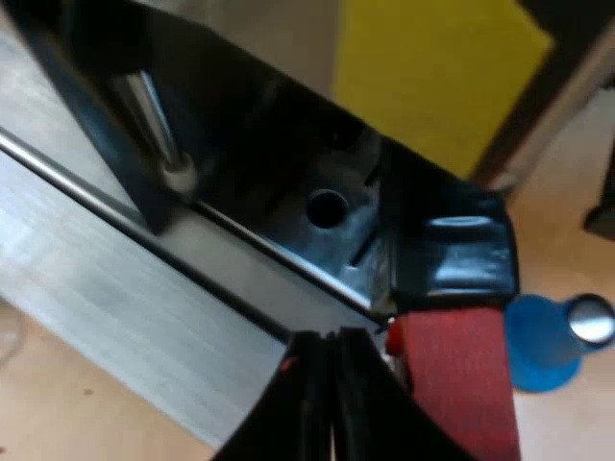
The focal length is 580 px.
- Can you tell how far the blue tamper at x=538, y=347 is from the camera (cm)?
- Its depth is about 27.4 cm.
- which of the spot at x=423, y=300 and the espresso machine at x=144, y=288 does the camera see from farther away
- The espresso machine at x=144, y=288, by depth.
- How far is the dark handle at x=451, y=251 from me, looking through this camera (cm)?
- Estimated at 15.7 cm.
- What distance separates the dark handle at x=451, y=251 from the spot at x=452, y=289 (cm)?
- Around 1.1 cm.
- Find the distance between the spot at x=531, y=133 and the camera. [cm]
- 7.6 cm or so.
